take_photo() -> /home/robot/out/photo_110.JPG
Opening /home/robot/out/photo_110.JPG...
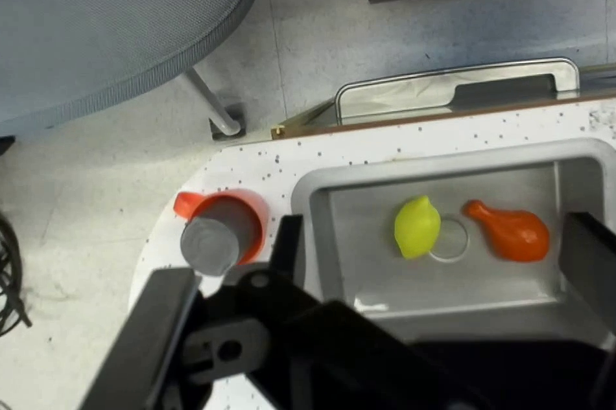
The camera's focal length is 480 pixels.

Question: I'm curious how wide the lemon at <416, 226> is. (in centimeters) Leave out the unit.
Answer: 4.2

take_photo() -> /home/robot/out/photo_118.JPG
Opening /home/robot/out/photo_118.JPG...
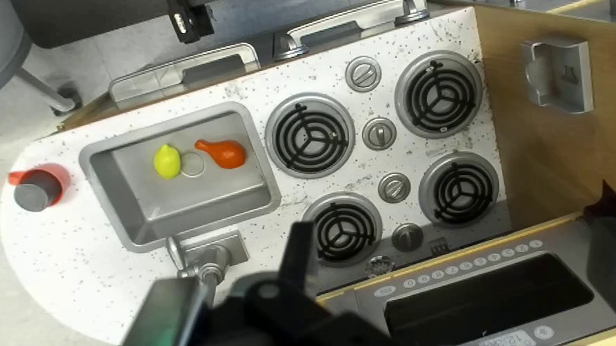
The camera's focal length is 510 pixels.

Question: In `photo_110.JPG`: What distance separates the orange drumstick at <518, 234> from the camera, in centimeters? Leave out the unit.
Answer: 39.8

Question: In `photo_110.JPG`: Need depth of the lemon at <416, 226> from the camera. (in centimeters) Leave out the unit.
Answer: 39.7

